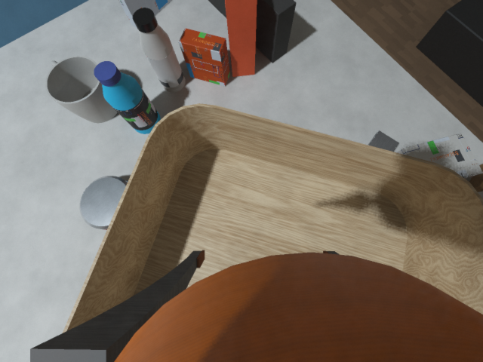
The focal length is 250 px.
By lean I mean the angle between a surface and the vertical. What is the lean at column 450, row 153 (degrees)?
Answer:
90
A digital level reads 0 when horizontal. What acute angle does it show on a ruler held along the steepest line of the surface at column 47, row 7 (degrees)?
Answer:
90
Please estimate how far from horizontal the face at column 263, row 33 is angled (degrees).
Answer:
90
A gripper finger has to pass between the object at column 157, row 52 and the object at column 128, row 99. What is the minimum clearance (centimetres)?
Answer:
4.4
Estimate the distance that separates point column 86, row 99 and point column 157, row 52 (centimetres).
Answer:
13.3
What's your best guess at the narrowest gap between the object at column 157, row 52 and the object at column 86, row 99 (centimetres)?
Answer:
7.7
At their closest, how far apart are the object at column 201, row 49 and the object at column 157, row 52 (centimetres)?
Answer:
1.1
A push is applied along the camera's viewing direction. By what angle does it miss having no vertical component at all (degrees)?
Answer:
75
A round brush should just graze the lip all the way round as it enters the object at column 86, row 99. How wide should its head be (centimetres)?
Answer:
8.3
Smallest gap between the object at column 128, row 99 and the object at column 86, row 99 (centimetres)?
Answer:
2.5
